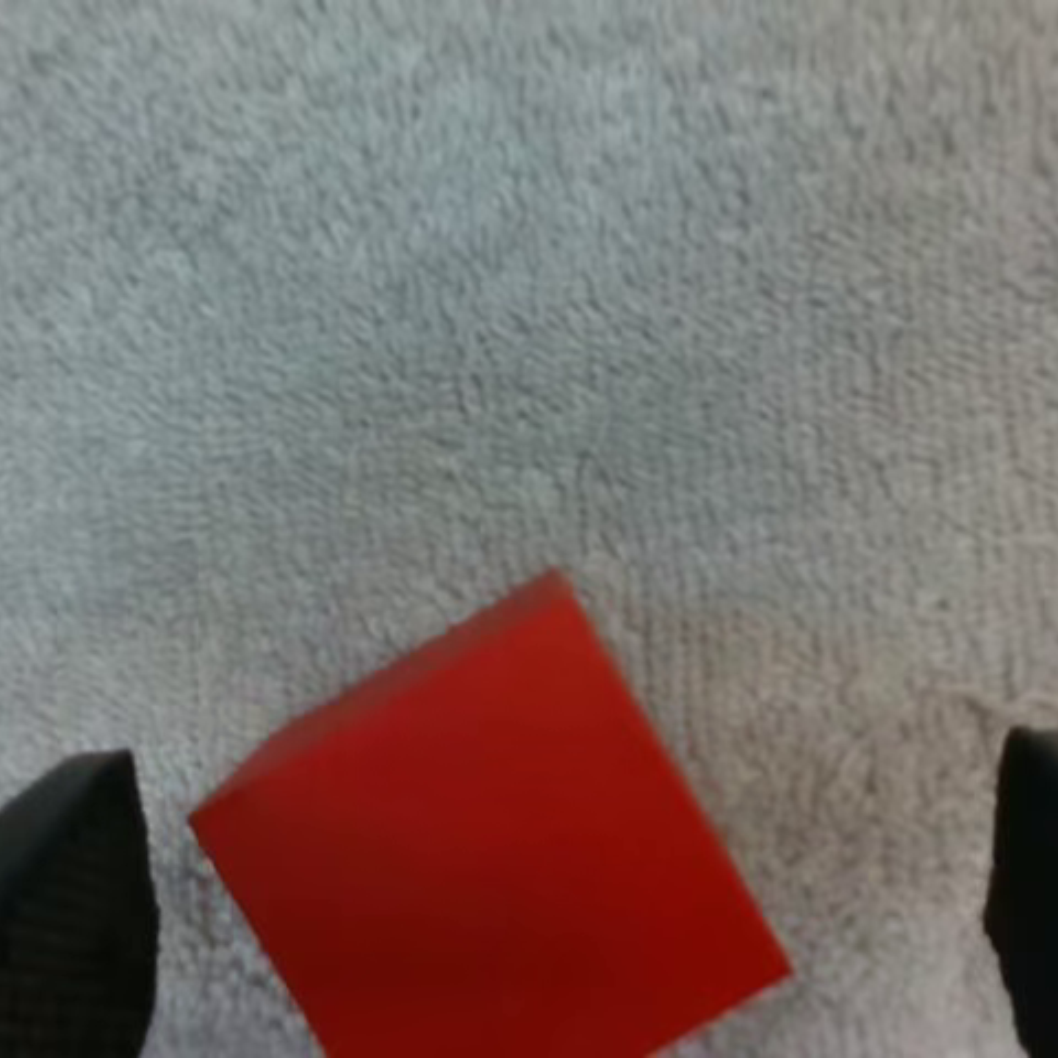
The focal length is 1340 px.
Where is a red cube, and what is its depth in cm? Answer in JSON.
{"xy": [472, 865], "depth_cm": 11.2}
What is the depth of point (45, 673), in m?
0.149
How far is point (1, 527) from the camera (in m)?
0.149
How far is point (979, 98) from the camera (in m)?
0.148
